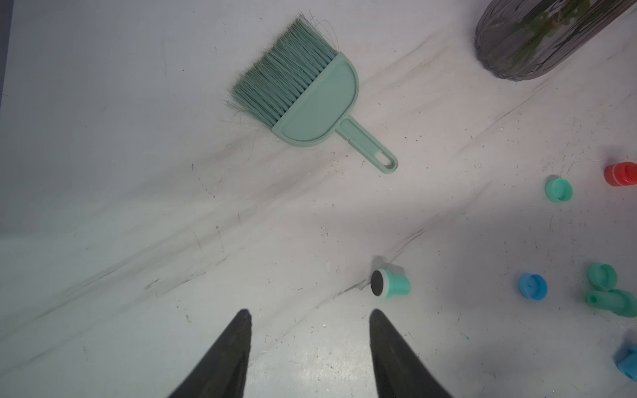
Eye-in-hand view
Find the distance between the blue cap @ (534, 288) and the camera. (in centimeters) approximately 24.8 centimeters
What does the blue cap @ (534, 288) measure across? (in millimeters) approximately 32 millimeters
